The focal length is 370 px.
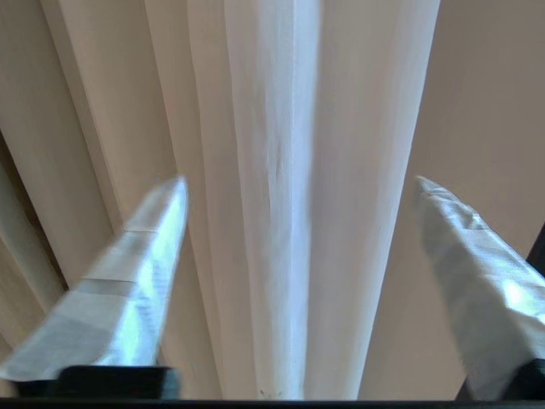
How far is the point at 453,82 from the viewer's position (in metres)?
0.317

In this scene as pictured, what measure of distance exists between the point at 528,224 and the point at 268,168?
11.32 inches

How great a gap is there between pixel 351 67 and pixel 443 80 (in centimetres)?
8.9

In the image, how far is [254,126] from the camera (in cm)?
27.8

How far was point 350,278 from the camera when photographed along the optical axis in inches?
14.47

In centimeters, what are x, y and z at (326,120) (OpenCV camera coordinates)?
(4.5, -6.8, 30.7)

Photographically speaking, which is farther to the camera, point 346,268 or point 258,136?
point 346,268

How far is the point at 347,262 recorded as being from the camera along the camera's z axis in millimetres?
362

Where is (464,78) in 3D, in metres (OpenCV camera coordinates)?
(0.162, -0.106, 0.315)

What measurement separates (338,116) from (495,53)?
137 millimetres

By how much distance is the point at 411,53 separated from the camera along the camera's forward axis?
28.8cm

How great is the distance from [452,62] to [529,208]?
17.8cm

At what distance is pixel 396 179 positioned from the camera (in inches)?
13.30

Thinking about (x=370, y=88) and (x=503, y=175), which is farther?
(x=503, y=175)

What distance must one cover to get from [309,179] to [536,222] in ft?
0.822

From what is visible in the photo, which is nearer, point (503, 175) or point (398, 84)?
point (398, 84)

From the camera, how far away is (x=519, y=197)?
14.63 inches

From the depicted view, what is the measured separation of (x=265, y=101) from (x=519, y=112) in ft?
0.758

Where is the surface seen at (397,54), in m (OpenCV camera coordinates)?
(0.096, -0.115, 0.288)

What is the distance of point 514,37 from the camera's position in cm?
29.9

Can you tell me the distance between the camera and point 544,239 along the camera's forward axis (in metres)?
0.383
